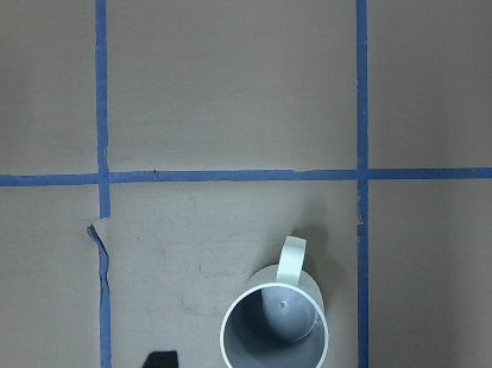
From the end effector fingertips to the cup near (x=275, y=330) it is 15 in.
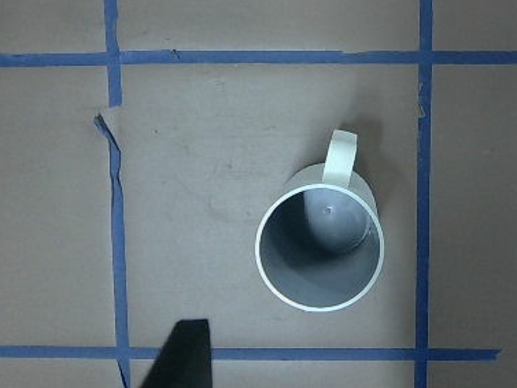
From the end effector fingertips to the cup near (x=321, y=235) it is 14 in.
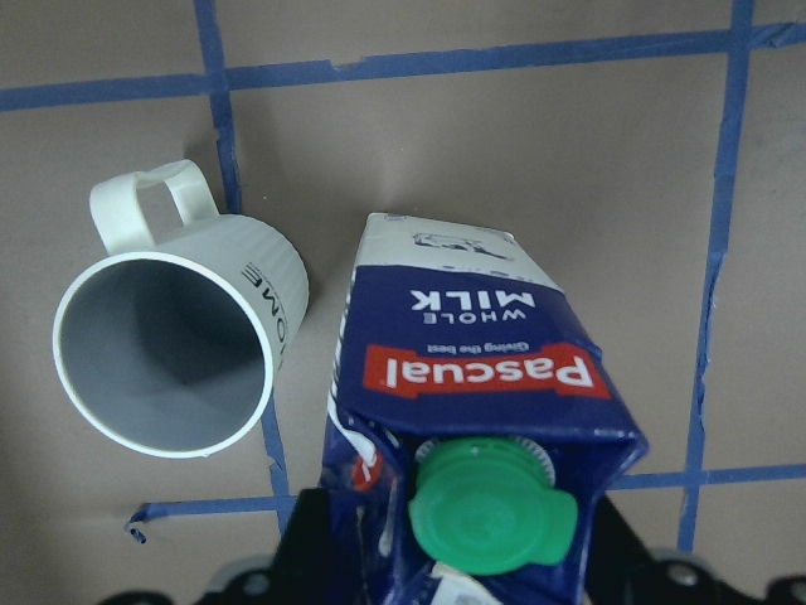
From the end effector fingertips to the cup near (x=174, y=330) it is 8 in.
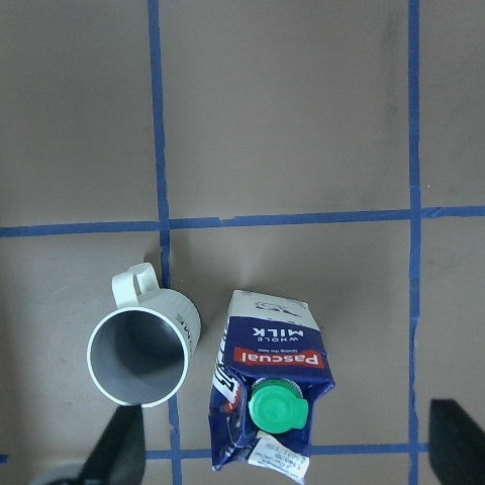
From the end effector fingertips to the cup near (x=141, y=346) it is 13 in.
